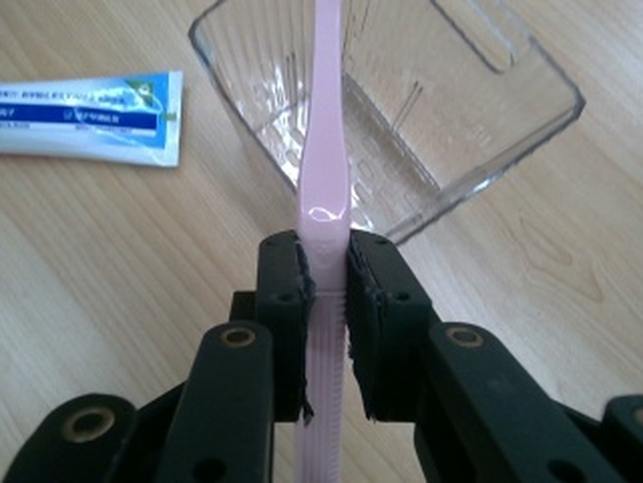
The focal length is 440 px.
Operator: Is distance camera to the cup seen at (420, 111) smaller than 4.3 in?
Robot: nope
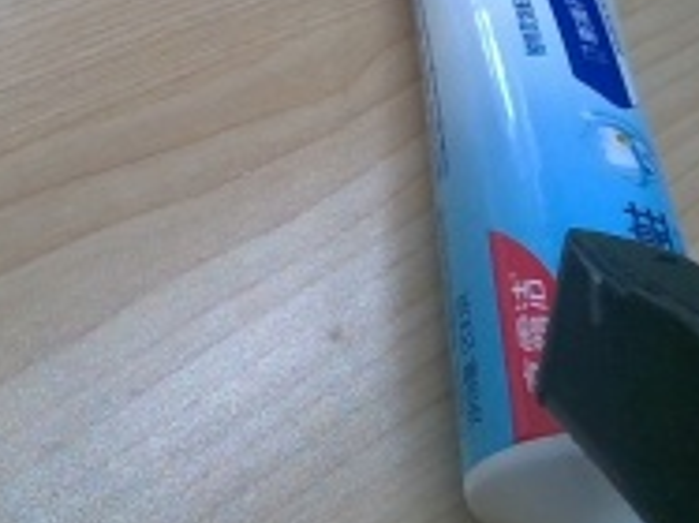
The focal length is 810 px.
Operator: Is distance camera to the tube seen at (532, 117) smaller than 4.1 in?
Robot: nope
